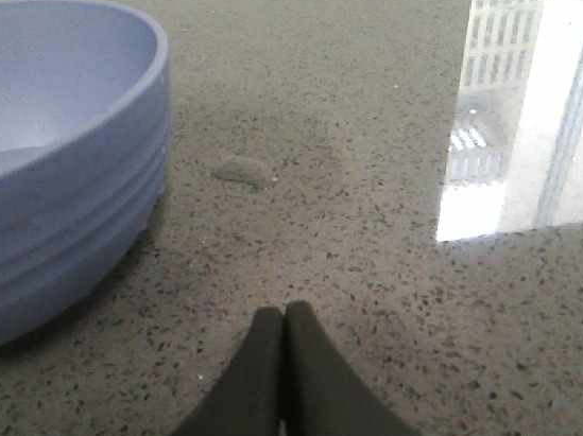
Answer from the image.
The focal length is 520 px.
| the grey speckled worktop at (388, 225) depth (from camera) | 19.4 centimeters |
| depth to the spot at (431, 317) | 16.0 centimeters |
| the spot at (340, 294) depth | 16.9 centimeters |
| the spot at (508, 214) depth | 19.5 centimeters |
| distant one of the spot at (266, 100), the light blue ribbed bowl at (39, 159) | the spot at (266, 100) |
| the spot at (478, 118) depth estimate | 25.3 centimeters |
